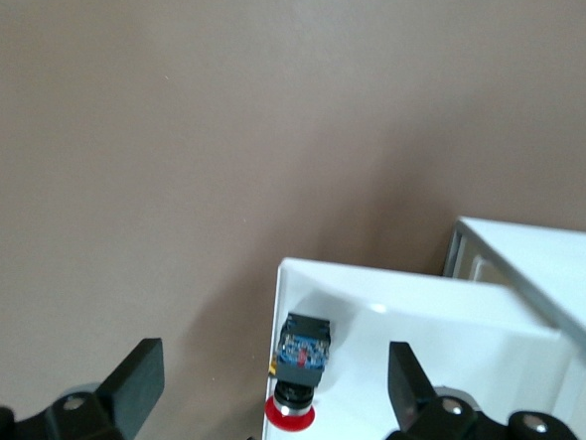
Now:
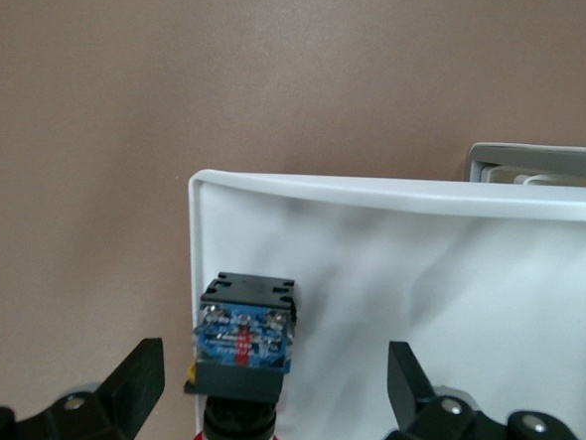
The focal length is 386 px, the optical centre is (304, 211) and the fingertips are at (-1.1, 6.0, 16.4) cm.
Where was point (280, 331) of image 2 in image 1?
[322, 352]
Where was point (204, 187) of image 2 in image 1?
[286, 272]
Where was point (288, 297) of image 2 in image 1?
[327, 332]
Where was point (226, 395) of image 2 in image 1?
[291, 381]
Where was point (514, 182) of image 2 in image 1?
[470, 269]
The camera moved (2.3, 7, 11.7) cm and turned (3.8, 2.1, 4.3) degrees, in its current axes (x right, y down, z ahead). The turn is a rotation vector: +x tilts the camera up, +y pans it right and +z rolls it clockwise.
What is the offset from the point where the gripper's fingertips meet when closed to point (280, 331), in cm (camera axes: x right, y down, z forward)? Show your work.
Same point in image 1: (322, 352)
Lens distortion: small
With the camera's turn undone = (322, 352) rotated by (-3.8, -2.1, -4.3) degrees = (320, 380)
Parallax in y = 380 − 331 = 49 px
Pixels from centre = 380 − 211 = 169 px
Depth = (focal length × move down − pixels from centre × move ahead) / parallax = (386 × 7 − 169 × 11.7) / 49 = (2702 − 1977.3) / 49 = 724.7 / 49 = 14.8 cm
Right of the camera = (x − centre x) × depth / focal length = (280 − 304) × 14.8 / 386 = -0.9 cm
Down from the camera = (y − centre y) × depth / focal length = (331 − 211) × 14.8 / 386 = 4.6 cm
From the fingertips = (right, down, depth) − fingertips = (-0.9, 4.6, 14.8) − (-1.1, 6.0, 16.4) = (0.2, -1.4, -1.6) cm
Would closing now pinch that exact spot? maybe
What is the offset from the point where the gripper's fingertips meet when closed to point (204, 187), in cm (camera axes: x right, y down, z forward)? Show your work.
Same point in image 1: (286, 272)
Lens distortion: small
With the camera's turn undone = (286, 272) rotated by (-3.8, -2.1, -4.3) degrees = (277, 300)
Parallax in y = 300 − 187 = 113 px
Pixels from centre = 300 − 211 = 89 px
Depth = (focal length × move down − pixels from centre × move ahead) / parallax = (386 × 7 − 89 × 11.7) / 113 = (2702 − 1041.3) / 113 = 1660.7 / 113 = 14.7 cm
Right of the camera = (x − centre x) × depth / focal length = (204 − 304) × 14.7 / 386 = -3.8 cm
Down from the camera = (y − centre y) × depth / focal length = (187 − 211) × 14.7 / 386 = -0.9 cm
From the fingertips = (right, down, depth) − fingertips = (-3.8, -0.9, 14.7) − (-1.1, 6.0, 16.4) = (-2.7, -6.9, -1.7) cm
Would closing now pinch that exact spot? no
